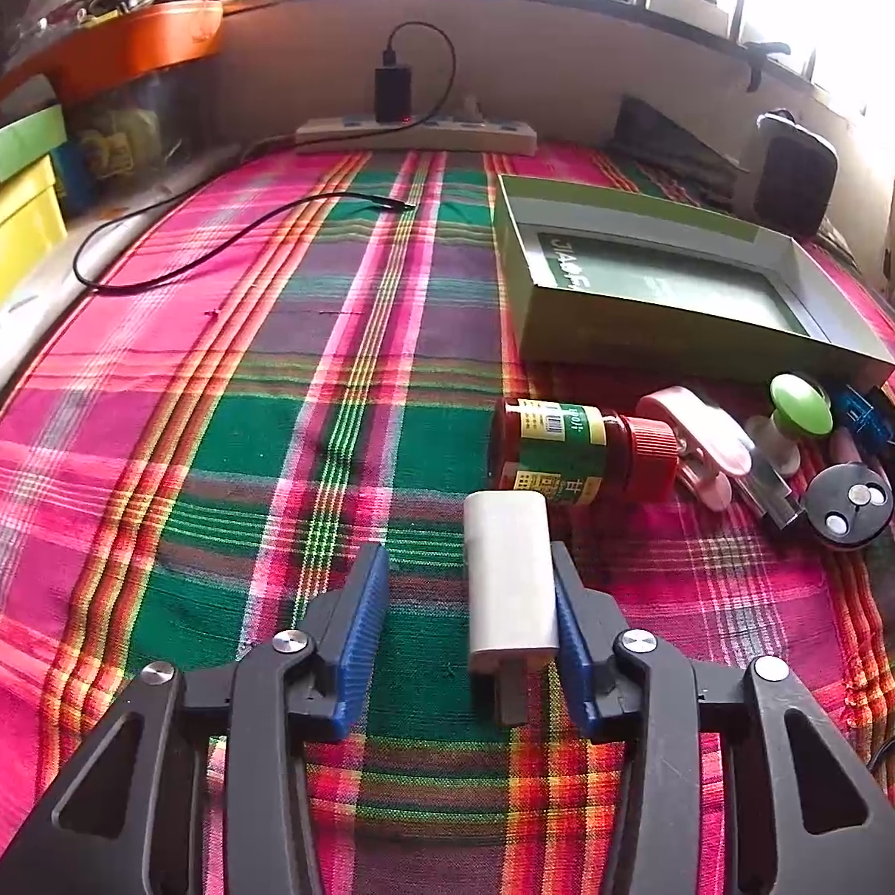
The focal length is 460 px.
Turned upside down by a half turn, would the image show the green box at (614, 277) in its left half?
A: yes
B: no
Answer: A
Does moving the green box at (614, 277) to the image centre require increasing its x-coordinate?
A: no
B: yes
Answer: A
